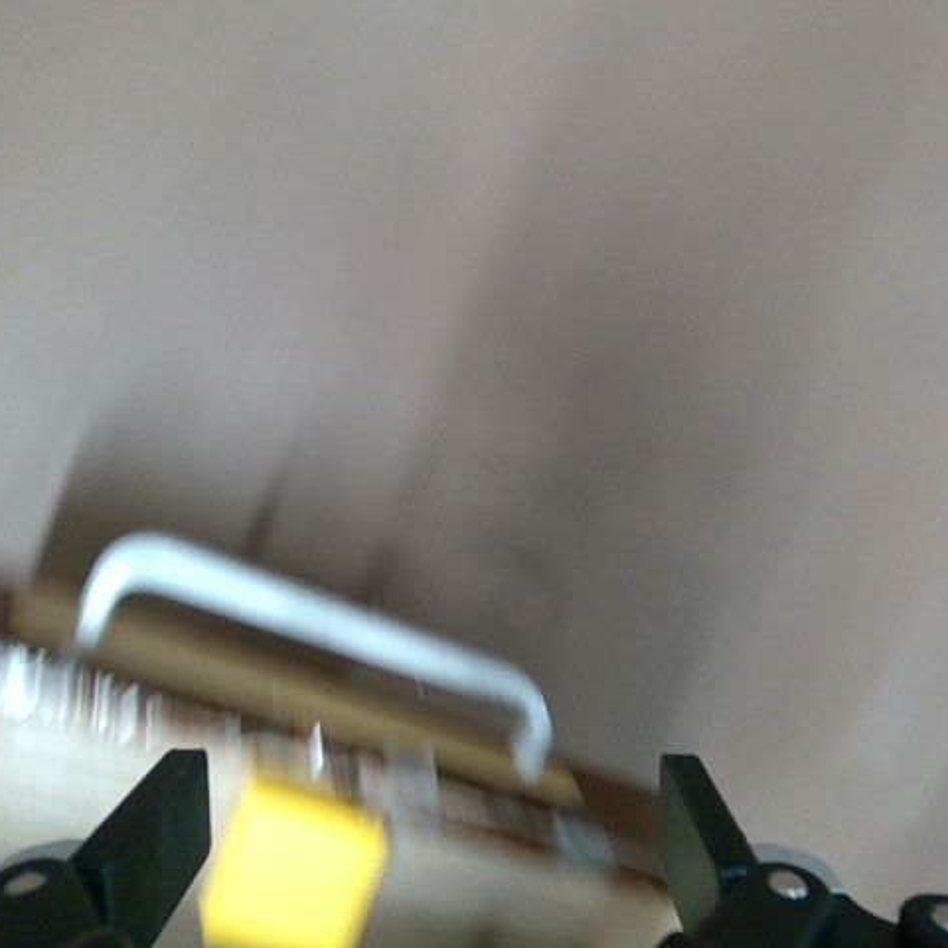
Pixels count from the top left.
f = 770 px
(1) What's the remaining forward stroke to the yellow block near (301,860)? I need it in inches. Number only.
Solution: 3
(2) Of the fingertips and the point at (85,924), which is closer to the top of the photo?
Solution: The fingertips.
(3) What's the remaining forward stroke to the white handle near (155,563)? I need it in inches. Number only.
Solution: 6
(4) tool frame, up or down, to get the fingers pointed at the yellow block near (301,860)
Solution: down
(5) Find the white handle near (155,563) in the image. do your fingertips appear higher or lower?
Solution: Lower.
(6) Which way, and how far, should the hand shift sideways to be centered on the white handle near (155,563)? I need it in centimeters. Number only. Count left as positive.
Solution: 12
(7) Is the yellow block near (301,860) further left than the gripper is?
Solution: Yes.
